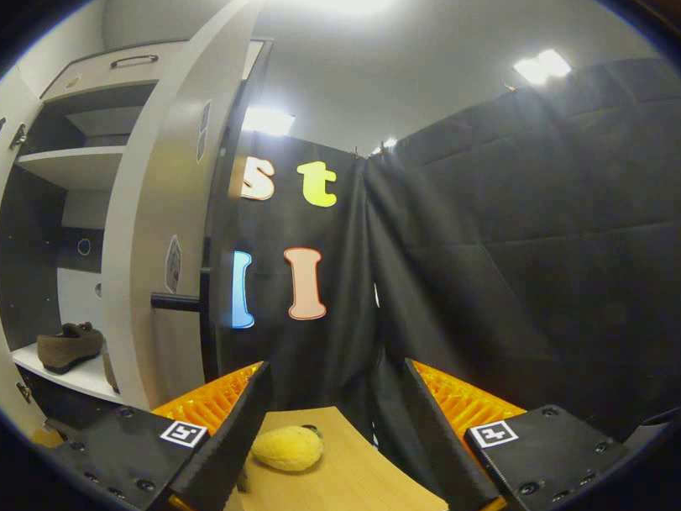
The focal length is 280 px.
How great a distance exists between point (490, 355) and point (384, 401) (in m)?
0.520

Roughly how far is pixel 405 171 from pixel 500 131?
1.409ft

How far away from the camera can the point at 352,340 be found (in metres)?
1.009

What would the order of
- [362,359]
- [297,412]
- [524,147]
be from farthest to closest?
[362,359]
[297,412]
[524,147]

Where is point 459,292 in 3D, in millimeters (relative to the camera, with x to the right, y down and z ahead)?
(351, 123, 730)

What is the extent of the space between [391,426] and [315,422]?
324 millimetres

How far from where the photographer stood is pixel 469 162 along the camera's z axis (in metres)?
0.760

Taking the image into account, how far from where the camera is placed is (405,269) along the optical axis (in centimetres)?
95.1

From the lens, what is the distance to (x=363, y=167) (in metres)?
1.256

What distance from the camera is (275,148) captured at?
1102 mm

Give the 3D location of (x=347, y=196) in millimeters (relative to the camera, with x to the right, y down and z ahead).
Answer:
(30, -299, 1173)

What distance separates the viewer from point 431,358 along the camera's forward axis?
774 mm

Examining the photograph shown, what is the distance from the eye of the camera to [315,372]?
3.088ft

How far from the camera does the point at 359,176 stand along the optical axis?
124.1 cm

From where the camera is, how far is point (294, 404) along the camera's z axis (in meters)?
0.889

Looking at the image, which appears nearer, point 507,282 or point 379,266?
point 507,282

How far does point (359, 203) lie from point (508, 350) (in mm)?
886

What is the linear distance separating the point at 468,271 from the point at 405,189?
1.461ft

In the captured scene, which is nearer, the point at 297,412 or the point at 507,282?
the point at 507,282

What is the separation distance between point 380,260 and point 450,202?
36.5 centimetres

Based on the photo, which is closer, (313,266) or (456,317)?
(456,317)

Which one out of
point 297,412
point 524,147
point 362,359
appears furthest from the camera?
point 362,359

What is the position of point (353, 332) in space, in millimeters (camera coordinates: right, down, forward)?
(53, 342, 1015)
